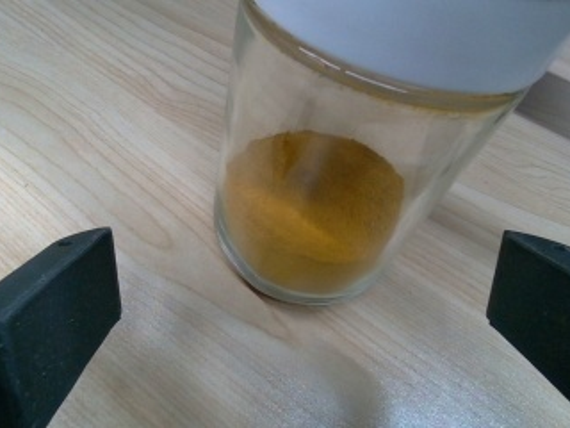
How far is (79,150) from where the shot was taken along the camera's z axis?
0.165m

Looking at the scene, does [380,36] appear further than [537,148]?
No

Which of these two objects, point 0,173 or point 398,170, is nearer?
point 398,170

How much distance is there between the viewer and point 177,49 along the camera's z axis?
232 mm

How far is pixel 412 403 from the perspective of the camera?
0.427ft

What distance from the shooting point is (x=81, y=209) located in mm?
147

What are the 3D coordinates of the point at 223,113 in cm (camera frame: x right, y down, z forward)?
(-3.3, -5.3, 20.3)

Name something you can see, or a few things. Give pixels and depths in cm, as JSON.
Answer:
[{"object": "small jar", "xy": [319, 179], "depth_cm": 9.6}]

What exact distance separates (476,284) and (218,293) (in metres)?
0.110

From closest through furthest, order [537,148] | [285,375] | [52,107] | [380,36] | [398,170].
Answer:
1. [380,36]
2. [398,170]
3. [285,375]
4. [52,107]
5. [537,148]

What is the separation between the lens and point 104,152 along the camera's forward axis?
168 mm

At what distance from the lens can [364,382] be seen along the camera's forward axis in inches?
5.15

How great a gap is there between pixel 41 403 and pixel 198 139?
0.469ft

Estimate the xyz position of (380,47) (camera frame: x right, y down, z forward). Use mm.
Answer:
(17, -29, 69)

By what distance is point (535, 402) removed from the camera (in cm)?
14.1

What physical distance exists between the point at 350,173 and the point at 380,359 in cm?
7.8

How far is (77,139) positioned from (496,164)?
22.3 cm

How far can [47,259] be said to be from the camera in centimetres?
6.8
